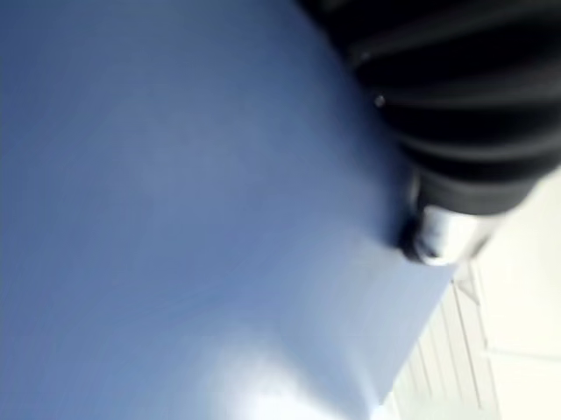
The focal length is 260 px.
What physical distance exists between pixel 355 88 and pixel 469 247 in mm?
61

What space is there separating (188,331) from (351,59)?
0.06 metres

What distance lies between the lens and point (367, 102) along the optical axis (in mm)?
63

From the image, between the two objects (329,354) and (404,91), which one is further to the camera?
(329,354)

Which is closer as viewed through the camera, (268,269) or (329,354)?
(268,269)

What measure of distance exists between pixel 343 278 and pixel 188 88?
0.07 meters

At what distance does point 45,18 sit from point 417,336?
150 millimetres

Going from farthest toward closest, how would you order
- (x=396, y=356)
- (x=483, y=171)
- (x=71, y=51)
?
1. (x=396, y=356)
2. (x=483, y=171)
3. (x=71, y=51)

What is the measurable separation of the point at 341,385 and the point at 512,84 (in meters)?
0.10

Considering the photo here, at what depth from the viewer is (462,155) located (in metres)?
0.05

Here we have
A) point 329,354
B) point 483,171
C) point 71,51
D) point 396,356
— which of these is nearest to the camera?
point 71,51

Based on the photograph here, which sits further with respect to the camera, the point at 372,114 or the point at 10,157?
the point at 372,114

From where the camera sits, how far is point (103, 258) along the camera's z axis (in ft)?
0.15

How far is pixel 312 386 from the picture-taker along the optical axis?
0.08 m

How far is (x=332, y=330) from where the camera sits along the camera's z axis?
8.4 centimetres

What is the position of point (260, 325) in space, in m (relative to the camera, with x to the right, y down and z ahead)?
(-0.007, 0.028, 0.067)

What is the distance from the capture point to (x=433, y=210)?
0.265 ft

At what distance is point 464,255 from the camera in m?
0.08

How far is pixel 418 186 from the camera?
74 mm

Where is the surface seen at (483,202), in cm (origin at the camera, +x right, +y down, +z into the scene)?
(4.7, -0.3, 6.3)

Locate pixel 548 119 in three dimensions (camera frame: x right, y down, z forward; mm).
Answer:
(41, -15, 42)

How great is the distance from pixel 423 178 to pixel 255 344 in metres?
0.06

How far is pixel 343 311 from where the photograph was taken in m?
0.09
